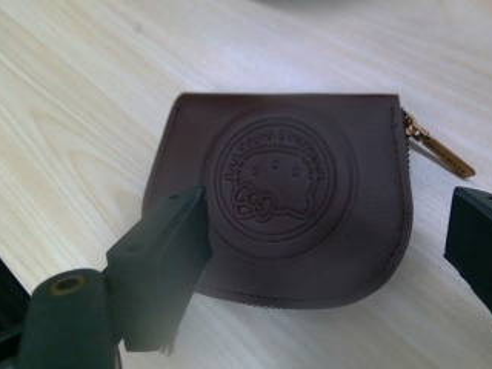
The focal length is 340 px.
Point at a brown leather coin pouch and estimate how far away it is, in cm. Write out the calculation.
Location: (297, 157)
Opposite edges: (145, 201), (411, 201)
Span in the image = 411 − 145 = 266 px
True span ≈ 10.8 cm
Distance from the camera = focal length × true span ÷ span in the image = 340 × 10.8 ÷ 266 = 13.8 cm
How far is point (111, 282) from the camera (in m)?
0.07
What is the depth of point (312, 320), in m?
0.14
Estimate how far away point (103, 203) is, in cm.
17.8
